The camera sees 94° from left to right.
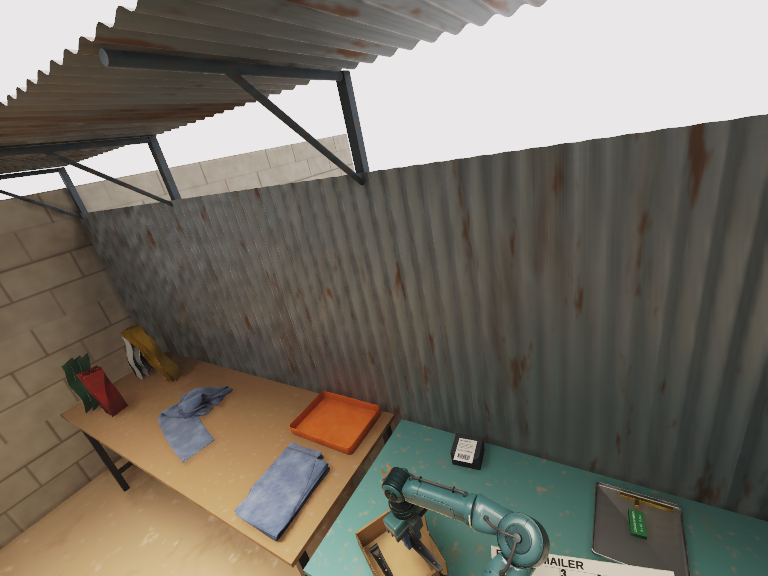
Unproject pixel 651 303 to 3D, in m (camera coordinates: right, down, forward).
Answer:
(0.788, 0.046, 1.065)

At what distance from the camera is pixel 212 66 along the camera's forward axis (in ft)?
2.79

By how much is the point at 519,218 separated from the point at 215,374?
91.05 inches

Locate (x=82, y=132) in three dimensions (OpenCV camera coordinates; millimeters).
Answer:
(-1278, -659, 1531)

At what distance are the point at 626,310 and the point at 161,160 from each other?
7.550ft

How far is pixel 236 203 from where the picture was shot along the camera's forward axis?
1.80 metres

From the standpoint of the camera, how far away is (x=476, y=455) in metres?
1.48

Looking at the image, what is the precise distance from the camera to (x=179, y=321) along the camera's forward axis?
2.73 m

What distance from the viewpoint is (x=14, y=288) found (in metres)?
2.52

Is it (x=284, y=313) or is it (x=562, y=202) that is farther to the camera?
(x=284, y=313)

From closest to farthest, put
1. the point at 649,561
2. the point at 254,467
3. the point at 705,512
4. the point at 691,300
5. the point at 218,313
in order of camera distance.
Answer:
the point at 691,300 < the point at 649,561 < the point at 705,512 < the point at 254,467 < the point at 218,313

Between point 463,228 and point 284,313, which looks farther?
point 284,313

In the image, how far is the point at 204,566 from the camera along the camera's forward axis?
7.046 ft

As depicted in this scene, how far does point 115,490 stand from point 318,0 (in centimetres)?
360.5

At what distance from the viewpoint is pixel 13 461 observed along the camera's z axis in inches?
100.95

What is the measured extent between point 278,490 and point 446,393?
2.707ft

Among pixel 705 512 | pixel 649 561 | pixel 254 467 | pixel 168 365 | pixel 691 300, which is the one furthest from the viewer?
pixel 168 365

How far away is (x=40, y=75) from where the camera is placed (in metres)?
0.80

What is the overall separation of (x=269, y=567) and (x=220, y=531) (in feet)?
1.57

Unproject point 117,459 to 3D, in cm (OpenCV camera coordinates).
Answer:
(-229.8, 147.9, 311.5)

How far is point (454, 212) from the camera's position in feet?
4.07

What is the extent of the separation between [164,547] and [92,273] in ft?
6.86

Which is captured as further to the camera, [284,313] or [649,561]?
[284,313]
